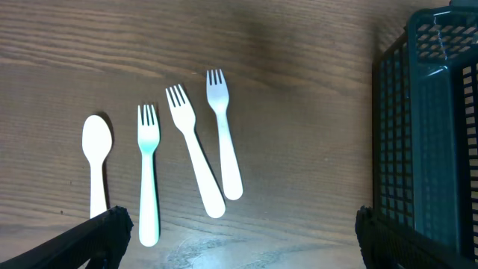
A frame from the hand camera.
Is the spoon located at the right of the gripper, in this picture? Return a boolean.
false
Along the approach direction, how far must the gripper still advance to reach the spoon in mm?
around 183 millimeters
